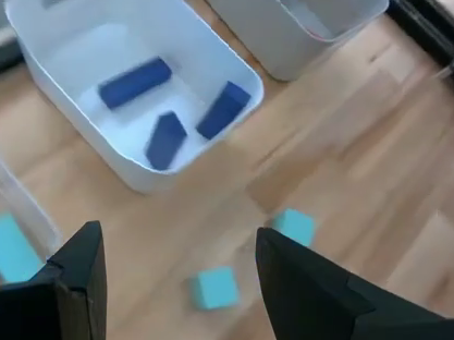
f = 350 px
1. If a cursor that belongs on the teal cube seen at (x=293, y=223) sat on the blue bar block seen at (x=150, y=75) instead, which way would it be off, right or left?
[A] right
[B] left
B
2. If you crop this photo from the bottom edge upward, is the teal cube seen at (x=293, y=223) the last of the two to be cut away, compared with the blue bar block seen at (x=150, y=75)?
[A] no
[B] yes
A
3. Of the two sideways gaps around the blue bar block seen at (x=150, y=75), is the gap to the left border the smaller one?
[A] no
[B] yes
B
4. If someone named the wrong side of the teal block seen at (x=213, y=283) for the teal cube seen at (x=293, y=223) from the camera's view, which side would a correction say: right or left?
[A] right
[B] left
A
